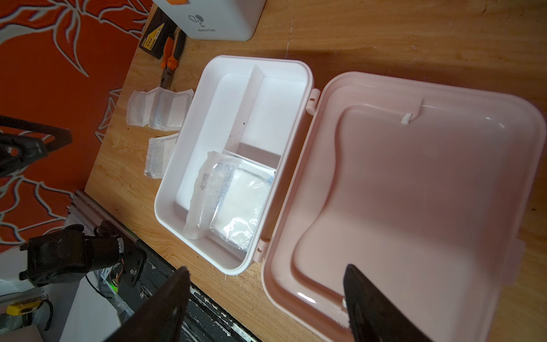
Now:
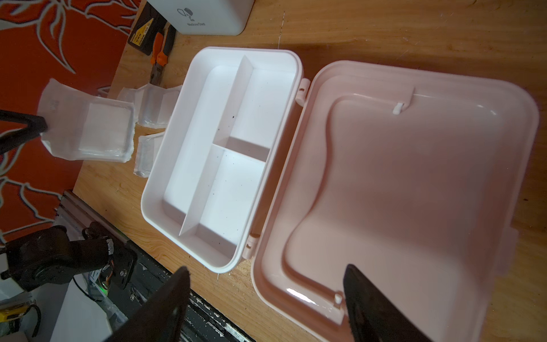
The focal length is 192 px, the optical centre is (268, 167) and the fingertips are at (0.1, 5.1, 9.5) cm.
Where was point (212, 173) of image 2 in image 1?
[223, 178]
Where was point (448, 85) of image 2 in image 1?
[457, 97]
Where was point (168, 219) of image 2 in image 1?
[179, 221]
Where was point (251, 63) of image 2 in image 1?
[262, 71]
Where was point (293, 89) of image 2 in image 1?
[303, 98]
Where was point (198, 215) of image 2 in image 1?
[208, 217]
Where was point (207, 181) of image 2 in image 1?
[218, 186]
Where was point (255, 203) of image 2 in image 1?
[266, 209]
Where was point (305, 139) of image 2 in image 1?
[315, 145]
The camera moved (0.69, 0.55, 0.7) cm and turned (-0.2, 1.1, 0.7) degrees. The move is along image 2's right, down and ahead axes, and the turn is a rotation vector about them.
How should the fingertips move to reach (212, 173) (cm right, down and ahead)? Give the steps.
In image 1: (223, 178)
Lens distortion: small
With the camera's turn undone = (223, 178) rotated by (0.2, -1.1, -0.7) degrees = (219, 178)
Shift in x = 219 - 212 = 7 px, too small to triangulate
Depth by eye ≈ 23.2 cm
Right of the camera = (x - centre x) · depth / focal length = (212 - 268) · 23.2 / 192 = -6.8 cm
Down from the camera = (y - centre y) · depth / focal length = (173 - 167) · 23.2 / 192 = 0.7 cm
From the fingertips = (right, down, depth) - fingertips = (-6.8, 0.7, 23.2) - (0.1, 5.1, 9.5) = (-6.9, -4.4, 13.7) cm
Between the fingers? no
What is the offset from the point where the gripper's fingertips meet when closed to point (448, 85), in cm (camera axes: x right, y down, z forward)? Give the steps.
In image 1: (457, 97)
Lens distortion: small
With the camera's turn undone = (457, 97) rotated by (0.2, -1.1, -0.7) degrees = (449, 95)
Shift in y = 95 - 85 = 10 px
Pixels from centre = 95 - 167 = -72 px
Depth = (focal length · move down - pixels from centre · move ahead) / shift = (192 · 0.55 - (-72) · 0.7) / 10 = (105.6 - (-50.4)) / 10 = 156 / 10 = 15.6 cm
Right of the camera ≈ 14.8 cm
Down from the camera ≈ -6.2 cm
From the fingertips = (right, down, depth) - fingertips = (14.8, -6.2, 15.6) - (0.1, 5.1, 9.5) = (14.7, -11.3, 6.1) cm
Between the fingers? no
